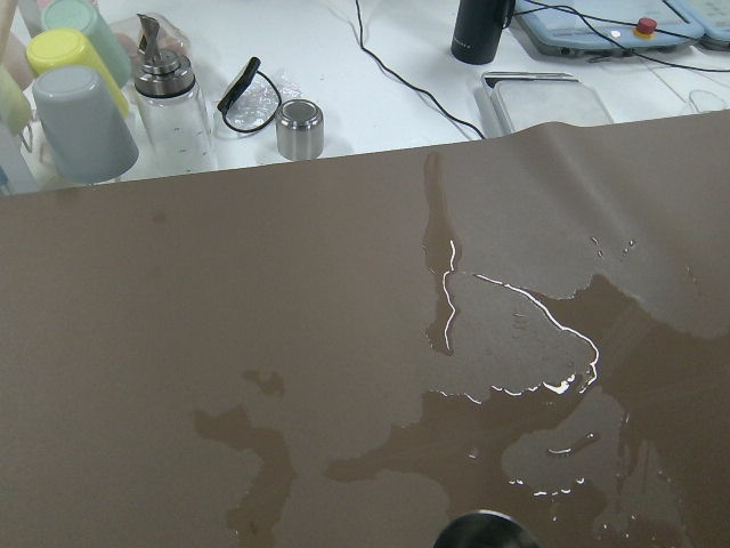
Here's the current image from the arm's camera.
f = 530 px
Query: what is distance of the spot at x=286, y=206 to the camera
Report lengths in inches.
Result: It's 17.9 inches away.
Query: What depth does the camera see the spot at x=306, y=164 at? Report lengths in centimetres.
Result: Around 48.8 centimetres.
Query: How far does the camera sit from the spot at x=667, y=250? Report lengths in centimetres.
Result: Approximately 45.5 centimetres.
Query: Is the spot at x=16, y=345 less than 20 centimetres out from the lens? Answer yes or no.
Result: no
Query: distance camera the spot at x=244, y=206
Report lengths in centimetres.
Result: 45.1 centimetres, roughly.
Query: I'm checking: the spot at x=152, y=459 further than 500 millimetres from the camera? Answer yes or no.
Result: no
